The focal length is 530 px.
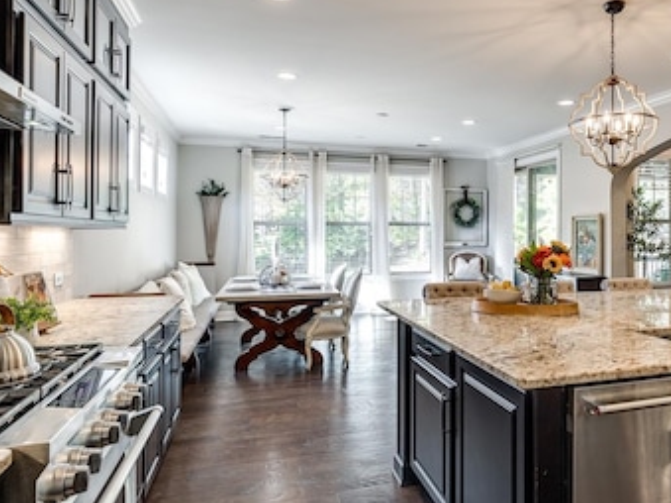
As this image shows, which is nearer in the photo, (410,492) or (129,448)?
(129,448)

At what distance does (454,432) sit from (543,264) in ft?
3.20

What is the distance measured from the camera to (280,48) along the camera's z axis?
4.19 m

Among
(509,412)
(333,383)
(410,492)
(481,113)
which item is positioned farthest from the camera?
(481,113)

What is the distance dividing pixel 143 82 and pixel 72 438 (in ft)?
15.3

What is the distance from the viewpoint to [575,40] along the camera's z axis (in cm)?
358

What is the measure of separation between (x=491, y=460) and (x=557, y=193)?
6.22 metres

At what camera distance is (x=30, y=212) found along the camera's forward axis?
2291mm

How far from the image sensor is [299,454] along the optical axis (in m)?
3.38

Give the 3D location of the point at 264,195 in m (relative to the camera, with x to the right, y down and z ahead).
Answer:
(-1.01, -0.88, 8.64)

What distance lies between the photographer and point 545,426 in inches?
60.5

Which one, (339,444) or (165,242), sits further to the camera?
(165,242)

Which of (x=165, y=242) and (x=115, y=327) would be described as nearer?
(x=115, y=327)

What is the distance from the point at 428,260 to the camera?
9.09 metres

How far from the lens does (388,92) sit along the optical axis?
5306mm

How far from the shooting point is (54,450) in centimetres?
132

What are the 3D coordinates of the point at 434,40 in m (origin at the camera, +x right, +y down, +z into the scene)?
(0.74, -1.54, 3.79)

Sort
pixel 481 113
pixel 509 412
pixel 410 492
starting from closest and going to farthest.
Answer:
pixel 509 412 < pixel 410 492 < pixel 481 113

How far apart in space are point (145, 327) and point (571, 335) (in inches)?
77.2

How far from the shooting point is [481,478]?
6.24ft

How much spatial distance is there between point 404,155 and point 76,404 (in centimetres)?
781

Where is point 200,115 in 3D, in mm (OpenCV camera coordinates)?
(-1552, -1663, 6926)

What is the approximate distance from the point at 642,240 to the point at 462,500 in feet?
17.5
